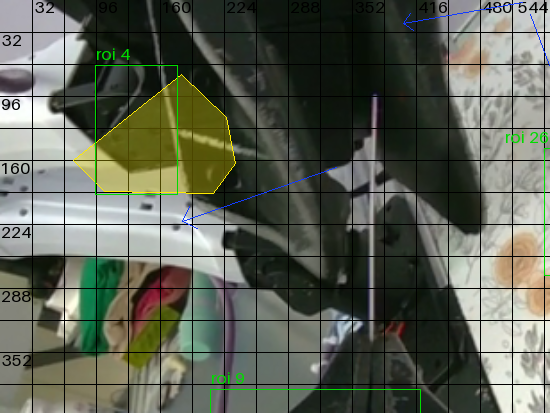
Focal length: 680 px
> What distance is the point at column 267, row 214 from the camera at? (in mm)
199
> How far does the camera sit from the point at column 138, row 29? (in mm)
314
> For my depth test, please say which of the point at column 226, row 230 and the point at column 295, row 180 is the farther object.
point at column 226, row 230
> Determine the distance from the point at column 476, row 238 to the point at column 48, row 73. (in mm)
301
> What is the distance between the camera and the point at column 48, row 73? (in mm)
387
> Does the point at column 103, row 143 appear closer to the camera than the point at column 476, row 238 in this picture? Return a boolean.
true
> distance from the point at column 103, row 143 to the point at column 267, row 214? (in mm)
199
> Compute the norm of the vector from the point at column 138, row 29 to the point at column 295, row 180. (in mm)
171
